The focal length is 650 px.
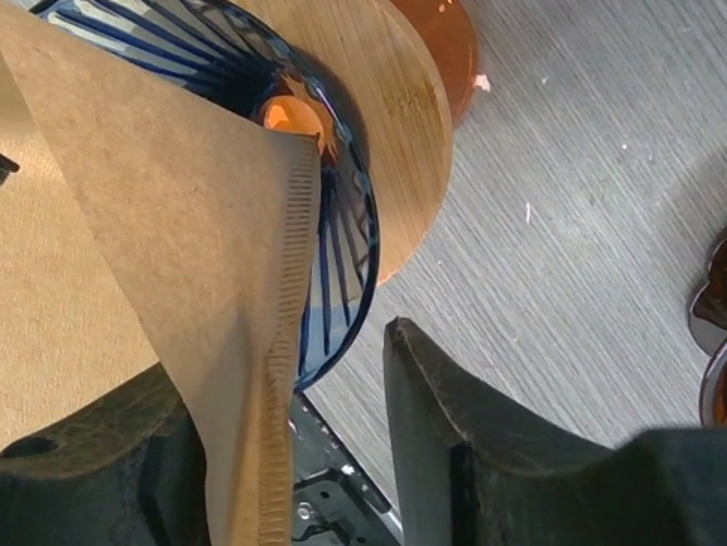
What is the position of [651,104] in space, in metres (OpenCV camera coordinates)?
(0.120, -0.071, 0.276)

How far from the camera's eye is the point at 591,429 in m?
0.355

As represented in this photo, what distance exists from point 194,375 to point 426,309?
26.2cm

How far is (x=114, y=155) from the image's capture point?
3.63 inches

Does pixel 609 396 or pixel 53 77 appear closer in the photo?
pixel 53 77

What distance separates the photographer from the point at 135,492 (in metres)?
0.061

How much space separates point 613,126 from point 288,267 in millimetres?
201

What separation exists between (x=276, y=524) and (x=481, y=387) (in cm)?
4.5

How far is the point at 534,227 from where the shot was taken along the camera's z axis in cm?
31.4

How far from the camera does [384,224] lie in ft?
0.580

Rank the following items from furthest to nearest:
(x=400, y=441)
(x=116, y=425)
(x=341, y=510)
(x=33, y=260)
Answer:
(x=341, y=510), (x=33, y=260), (x=400, y=441), (x=116, y=425)

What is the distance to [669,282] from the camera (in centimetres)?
30.7

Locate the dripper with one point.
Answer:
(335, 239)

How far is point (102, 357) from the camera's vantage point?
0.469ft

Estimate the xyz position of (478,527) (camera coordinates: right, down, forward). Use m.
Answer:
(0.010, 0.022, 0.058)

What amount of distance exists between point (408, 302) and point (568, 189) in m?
0.102

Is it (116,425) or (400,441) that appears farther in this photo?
(400,441)

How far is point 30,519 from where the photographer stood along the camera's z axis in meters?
0.046
